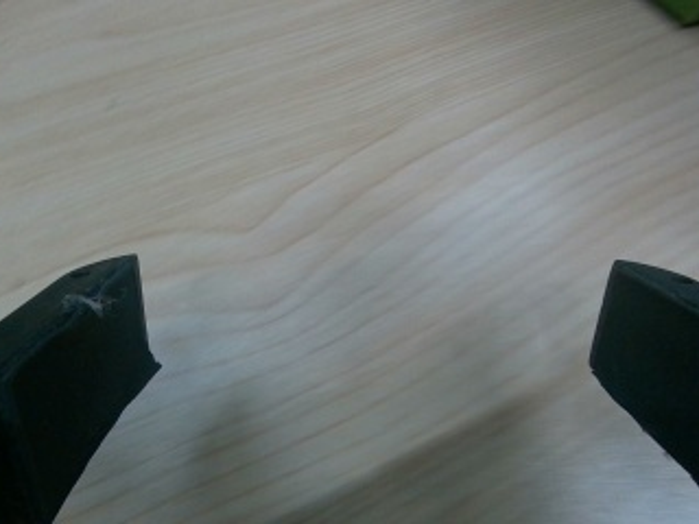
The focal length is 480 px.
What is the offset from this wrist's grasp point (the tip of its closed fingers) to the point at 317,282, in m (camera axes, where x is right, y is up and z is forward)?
(-0.013, 0.002, 0.017)

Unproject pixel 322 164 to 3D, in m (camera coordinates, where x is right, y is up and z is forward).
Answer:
(-0.009, 0.031, 0.150)

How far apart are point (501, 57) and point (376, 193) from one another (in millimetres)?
73

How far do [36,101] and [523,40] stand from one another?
0.178 metres

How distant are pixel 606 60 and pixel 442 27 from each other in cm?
5.8

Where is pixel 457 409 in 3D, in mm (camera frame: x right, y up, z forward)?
(26, -36, 115)

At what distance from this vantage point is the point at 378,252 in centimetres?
13.6

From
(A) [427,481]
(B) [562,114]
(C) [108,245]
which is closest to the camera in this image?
(A) [427,481]

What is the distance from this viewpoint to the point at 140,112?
0.162 metres

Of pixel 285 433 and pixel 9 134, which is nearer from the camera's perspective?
pixel 285 433

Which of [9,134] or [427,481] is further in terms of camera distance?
[9,134]

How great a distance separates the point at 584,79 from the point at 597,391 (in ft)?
0.351

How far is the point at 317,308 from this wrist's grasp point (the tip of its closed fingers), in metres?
0.019

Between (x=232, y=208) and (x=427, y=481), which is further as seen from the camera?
(x=232, y=208)

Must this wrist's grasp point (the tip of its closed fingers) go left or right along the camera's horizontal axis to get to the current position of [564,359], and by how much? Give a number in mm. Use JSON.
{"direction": "right", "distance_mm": 50}

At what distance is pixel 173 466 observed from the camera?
110mm

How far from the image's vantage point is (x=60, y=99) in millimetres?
165

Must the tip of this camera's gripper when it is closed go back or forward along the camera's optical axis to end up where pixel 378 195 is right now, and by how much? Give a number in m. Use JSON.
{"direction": "forward", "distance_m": 0.031}

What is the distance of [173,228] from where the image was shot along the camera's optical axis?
0.140 m

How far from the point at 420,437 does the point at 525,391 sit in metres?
0.028

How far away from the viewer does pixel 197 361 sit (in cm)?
12.1

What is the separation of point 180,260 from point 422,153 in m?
0.081

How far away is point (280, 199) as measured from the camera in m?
0.144

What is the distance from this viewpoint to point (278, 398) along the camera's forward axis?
4.61 inches

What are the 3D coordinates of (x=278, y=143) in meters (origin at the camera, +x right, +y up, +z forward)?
(-0.023, 0.039, 0.154)

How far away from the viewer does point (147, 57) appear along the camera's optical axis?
0.571 feet

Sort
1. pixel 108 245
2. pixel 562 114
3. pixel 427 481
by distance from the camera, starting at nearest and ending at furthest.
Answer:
pixel 427 481, pixel 108 245, pixel 562 114
